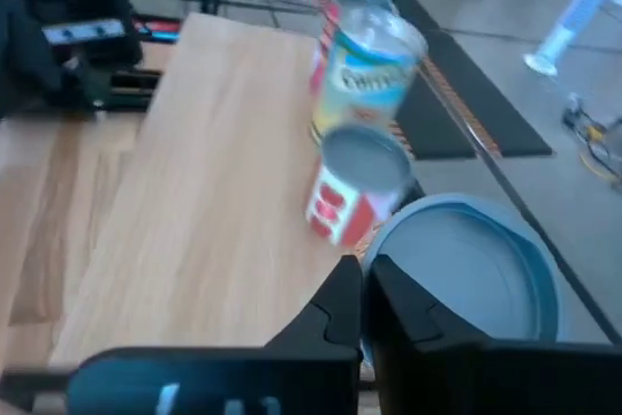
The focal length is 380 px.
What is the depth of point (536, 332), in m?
0.118
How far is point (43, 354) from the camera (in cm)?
30.0
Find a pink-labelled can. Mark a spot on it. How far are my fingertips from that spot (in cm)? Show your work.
Where the fingertips would meet: at (360, 274), depth ≈ 10.9 cm
Pink-labelled can: at (365, 176), depth ≈ 22.2 cm
Ahead = object depth - fingertip depth = 22.2 - 10.9 = 11.3 cm
Right of the fingertips ≈ 1.4 cm
Down from the fingertips ≈ -3.8 cm
Distance = √(ahead² + right² + down²) = √(11.3² + 1.4² + (-3.8)²) = 12.0 cm
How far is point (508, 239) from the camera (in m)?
0.121
